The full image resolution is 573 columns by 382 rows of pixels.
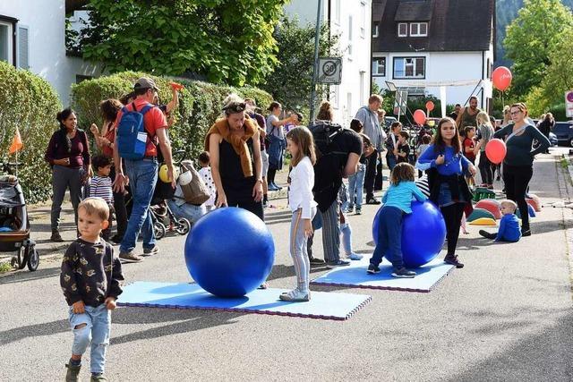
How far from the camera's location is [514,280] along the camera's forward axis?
9.73 meters

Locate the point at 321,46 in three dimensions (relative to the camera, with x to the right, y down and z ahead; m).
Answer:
(1.36, -5.57, 34.53)

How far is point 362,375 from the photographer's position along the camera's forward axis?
5.95 metres

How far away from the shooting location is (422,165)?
1073cm

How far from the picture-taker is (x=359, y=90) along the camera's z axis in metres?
46.6

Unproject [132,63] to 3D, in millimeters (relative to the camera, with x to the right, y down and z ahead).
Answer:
(-3868, -3184, 22516)

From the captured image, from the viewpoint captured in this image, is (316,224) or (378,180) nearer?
(316,224)

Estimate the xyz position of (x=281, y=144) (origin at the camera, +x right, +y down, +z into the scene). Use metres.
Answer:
(-0.11, -1.00, 19.33)

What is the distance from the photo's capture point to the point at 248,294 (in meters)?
8.59

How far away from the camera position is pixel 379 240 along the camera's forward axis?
9.90 metres

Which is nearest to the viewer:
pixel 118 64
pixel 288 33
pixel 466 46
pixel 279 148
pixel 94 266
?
pixel 94 266

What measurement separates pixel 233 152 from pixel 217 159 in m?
0.18

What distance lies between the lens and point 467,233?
1381 cm

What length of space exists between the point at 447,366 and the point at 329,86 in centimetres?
3078

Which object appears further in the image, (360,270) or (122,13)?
(122,13)

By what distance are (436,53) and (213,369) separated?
239ft

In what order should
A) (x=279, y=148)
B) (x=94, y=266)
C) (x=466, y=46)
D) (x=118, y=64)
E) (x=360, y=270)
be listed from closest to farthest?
(x=94, y=266), (x=360, y=270), (x=279, y=148), (x=118, y=64), (x=466, y=46)

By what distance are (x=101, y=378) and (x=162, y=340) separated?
1297 millimetres

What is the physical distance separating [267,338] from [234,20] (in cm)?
1772

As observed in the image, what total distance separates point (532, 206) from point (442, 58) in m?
60.9

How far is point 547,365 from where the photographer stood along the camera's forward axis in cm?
625

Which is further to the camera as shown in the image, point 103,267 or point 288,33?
point 288,33

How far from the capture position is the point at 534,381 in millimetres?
5848
